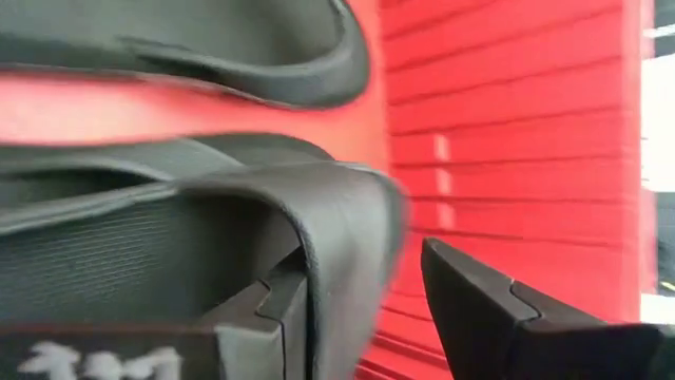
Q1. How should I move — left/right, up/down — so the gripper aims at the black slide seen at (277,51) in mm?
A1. Left 52 millimeters and up 64 millimeters.

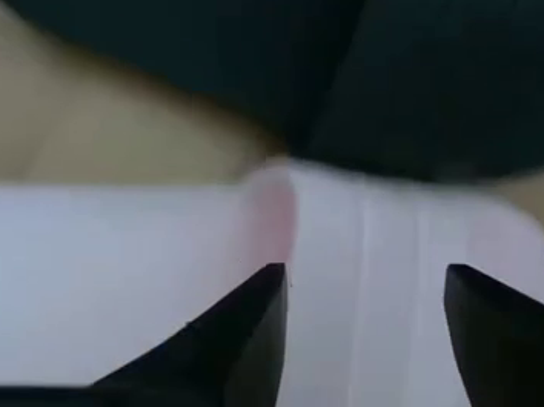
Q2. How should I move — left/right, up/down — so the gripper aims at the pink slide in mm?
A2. Left 109 millimeters and down 24 millimeters.

